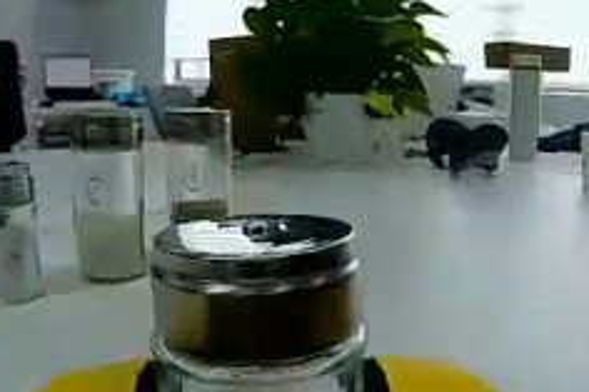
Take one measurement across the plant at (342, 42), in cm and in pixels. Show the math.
Physical span ~ 35.7 cm
Endpoints: (250, 42), (435, 42)
Span in the image = 435 - 250 = 185 px
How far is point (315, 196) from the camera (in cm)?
67.7
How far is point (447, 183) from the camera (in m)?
0.77
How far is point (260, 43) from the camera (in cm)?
102.4
